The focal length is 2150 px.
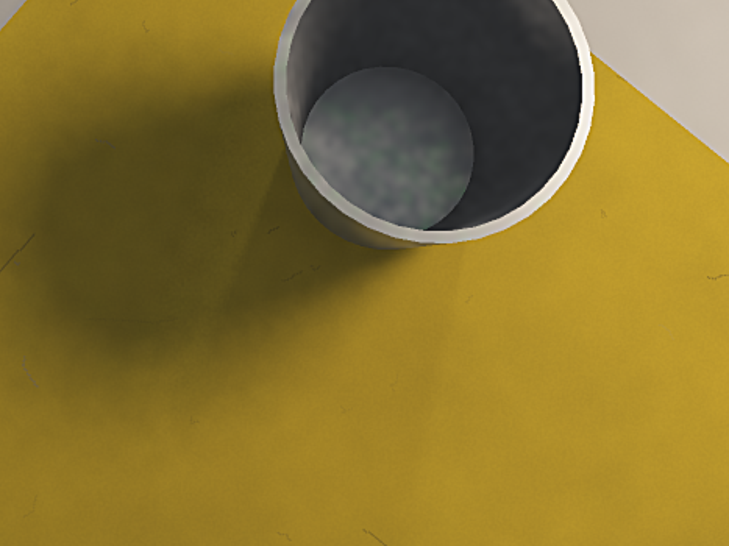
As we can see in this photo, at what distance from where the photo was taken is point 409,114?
2.022 ft

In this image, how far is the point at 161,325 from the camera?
1.980 feet

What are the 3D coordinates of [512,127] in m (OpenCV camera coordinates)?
(0.040, -0.040, 0.584)

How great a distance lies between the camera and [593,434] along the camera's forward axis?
61.4 cm

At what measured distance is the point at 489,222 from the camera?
525 mm

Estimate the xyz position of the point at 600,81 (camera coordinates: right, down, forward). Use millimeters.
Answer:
(69, -56, 629)

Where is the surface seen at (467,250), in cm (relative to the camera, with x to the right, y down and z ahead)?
(3.0, -0.6, 61.7)

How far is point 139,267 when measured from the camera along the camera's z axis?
60.5 centimetres

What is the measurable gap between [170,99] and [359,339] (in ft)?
0.29

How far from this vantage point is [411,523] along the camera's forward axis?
605 millimetres

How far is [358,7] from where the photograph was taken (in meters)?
0.56

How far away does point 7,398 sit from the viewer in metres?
0.59

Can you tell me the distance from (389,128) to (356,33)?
4.0 cm

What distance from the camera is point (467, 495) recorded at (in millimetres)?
608
